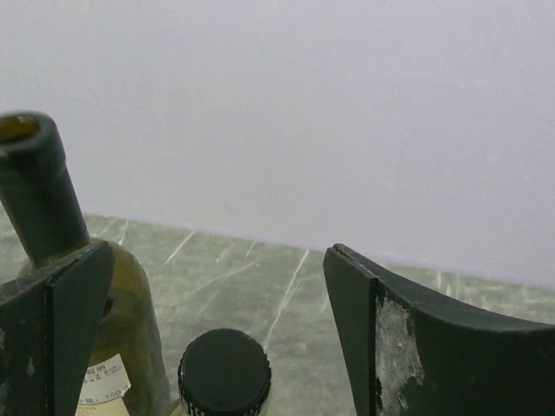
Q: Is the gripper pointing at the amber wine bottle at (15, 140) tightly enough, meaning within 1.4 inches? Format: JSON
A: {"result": false}
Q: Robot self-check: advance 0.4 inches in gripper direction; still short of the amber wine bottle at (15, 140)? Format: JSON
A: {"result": true}
